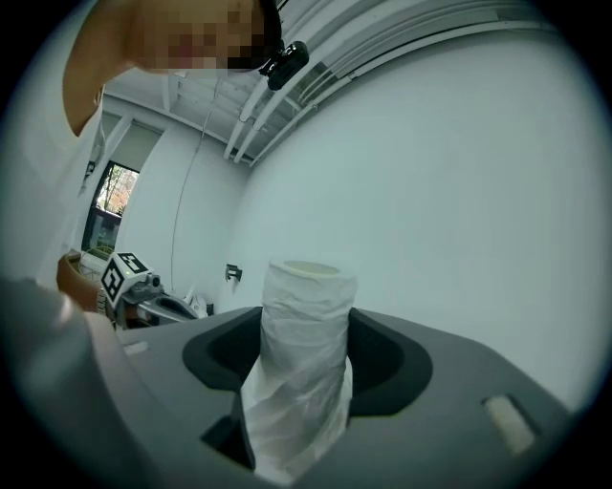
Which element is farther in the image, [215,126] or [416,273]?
[215,126]

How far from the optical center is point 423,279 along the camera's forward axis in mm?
260

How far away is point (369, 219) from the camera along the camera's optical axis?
0.408 m

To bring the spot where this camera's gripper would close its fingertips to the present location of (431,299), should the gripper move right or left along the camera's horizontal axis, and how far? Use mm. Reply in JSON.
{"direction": "right", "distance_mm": 267}

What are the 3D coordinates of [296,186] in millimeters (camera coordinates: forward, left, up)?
(809, 58, 322)

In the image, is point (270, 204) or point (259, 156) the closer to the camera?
point (270, 204)

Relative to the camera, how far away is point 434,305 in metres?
0.226

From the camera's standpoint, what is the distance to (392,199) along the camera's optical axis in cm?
36.7

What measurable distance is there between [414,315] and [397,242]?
0.178 m

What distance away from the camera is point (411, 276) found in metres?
0.281

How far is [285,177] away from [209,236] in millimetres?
1594

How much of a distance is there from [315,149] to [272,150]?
3.828 feet

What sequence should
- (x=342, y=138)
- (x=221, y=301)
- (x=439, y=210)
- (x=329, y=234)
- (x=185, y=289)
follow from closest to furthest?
(x=439, y=210), (x=329, y=234), (x=342, y=138), (x=221, y=301), (x=185, y=289)

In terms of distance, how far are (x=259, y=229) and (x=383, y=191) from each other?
2.894ft

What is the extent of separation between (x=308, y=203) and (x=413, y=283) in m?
0.533

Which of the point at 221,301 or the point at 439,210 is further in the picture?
the point at 221,301

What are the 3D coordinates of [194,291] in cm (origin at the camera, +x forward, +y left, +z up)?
(168.1, 158.4, -70.5)

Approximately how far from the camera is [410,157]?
0.348m

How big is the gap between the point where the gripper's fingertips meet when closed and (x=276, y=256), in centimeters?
65.0

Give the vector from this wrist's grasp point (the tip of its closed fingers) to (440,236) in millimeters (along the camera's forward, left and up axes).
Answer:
(148, -303, 65)

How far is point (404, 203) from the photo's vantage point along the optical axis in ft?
1.105

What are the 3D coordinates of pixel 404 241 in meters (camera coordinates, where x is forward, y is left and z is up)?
(0.315, -0.240, 0.002)

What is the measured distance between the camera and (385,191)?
1.278ft

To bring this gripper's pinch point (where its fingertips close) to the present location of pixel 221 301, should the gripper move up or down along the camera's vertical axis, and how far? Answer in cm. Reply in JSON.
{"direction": "down", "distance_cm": 60.8}

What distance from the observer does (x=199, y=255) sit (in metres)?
1.770

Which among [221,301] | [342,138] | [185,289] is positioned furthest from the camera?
[185,289]

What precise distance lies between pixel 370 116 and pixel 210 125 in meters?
2.228
